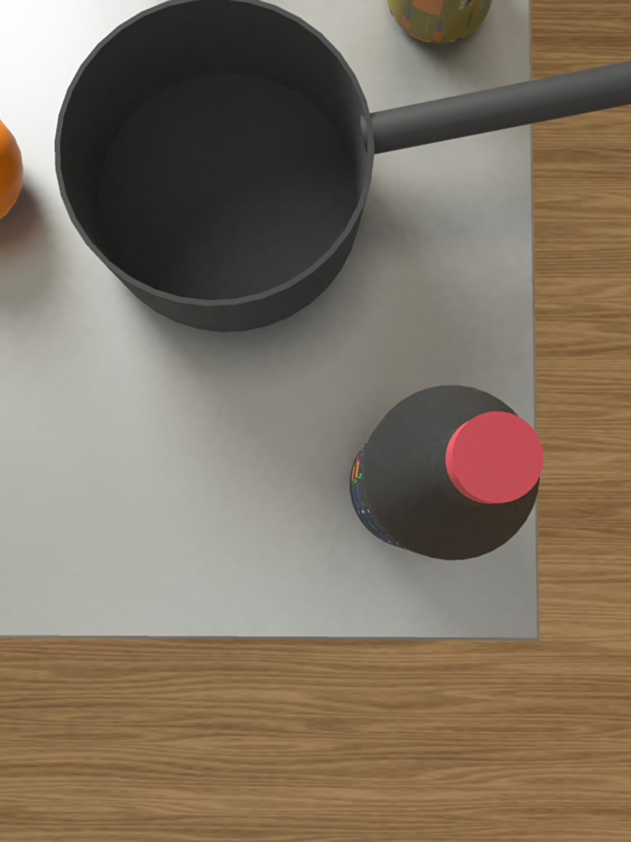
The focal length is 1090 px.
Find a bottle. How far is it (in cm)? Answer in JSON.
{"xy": [448, 474], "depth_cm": 37.7}
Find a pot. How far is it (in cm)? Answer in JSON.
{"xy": [251, 154], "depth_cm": 66.9}
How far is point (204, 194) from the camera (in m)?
0.667
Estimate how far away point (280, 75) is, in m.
0.661
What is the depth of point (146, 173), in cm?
66.8
